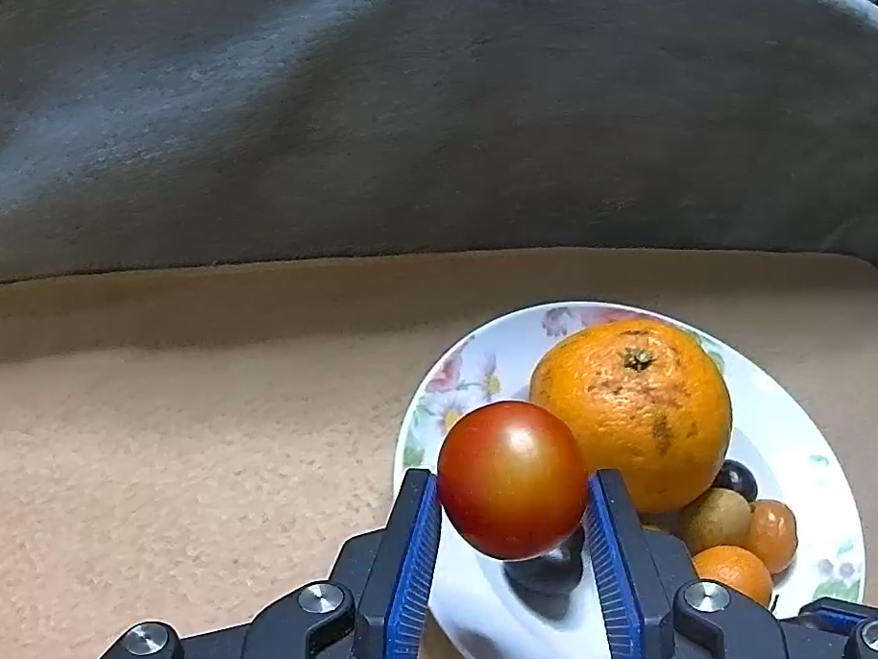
- Suppose the plate at [785, 453] gets nudged to the right in the picture; would it end up more centred?
[A] yes
[B] no
- B
- If the plate at [785, 453] were knocked straight sideways toward the farther of the photo's left and right edges, which edge would it head for, right or left?
[A] right
[B] left
- B
